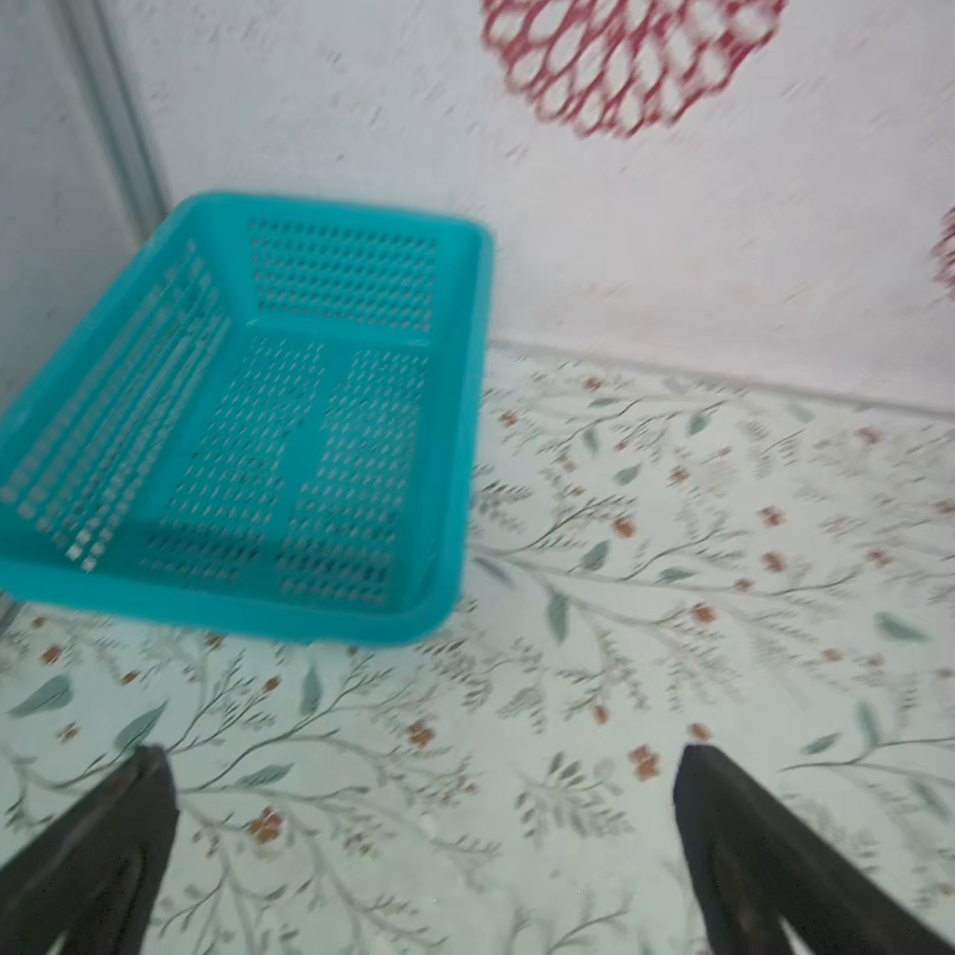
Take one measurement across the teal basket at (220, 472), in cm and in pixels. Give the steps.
Actual size ≈ 25.4 cm
Edges: (29, 386), (474, 442)
Apparent size = sqrt((474 - 29)^2 + (442 - 386)^2) = 449 px
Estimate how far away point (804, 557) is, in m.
0.383
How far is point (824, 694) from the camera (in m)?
0.325
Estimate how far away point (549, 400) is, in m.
0.466
